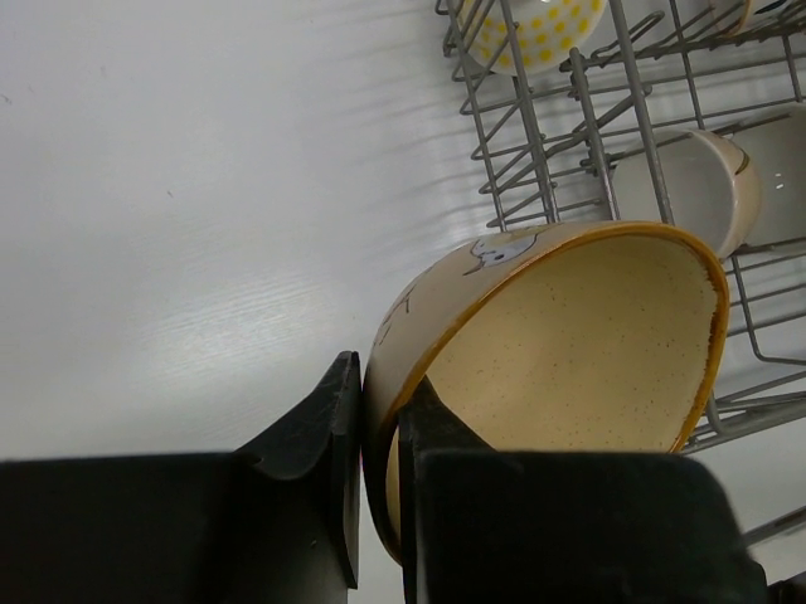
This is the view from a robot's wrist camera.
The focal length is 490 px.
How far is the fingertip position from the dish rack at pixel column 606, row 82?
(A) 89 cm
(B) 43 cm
(B) 43 cm
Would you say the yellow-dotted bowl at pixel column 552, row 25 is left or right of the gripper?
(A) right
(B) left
(A) right
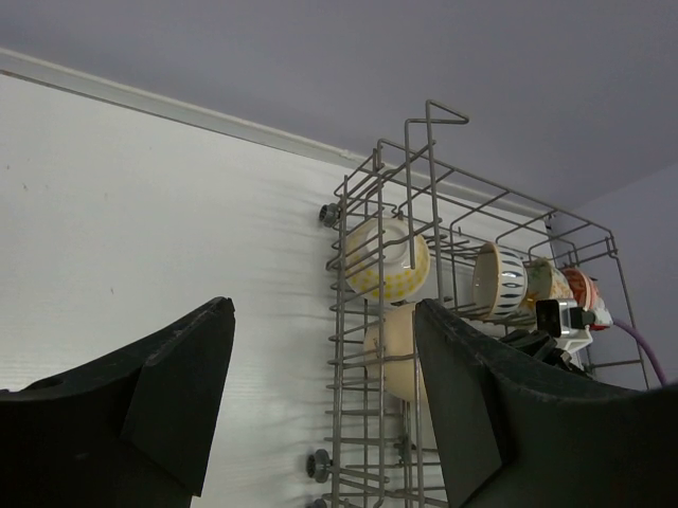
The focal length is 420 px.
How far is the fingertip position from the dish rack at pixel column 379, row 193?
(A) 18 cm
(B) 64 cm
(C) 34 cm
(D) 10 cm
(C) 34 cm
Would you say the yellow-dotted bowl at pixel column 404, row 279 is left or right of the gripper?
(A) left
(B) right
(B) right
